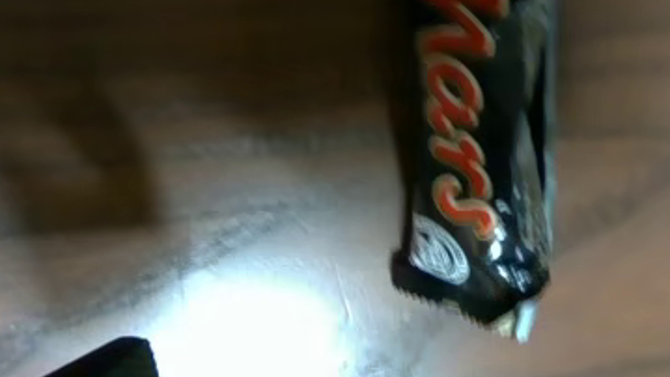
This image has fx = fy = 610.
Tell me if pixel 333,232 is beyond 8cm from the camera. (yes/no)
yes
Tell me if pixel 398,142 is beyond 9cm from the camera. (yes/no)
yes
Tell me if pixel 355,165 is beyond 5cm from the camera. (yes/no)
yes
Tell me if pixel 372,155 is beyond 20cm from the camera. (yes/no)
no
